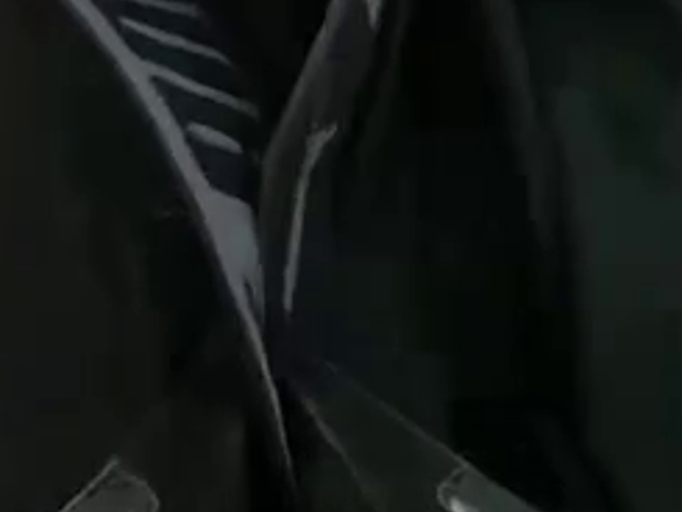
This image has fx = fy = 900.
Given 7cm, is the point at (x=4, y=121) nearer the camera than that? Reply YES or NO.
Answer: NO
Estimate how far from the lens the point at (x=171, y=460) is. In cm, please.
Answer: 7.5
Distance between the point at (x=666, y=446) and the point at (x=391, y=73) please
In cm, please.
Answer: 6.9
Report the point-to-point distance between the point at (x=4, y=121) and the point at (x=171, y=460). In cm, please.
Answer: 10.3
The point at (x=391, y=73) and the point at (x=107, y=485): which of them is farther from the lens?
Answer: point at (x=391, y=73)
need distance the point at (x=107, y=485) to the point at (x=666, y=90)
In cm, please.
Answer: 11.8
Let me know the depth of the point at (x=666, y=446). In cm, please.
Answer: 14.2
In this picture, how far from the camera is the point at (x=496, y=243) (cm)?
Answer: 14.6
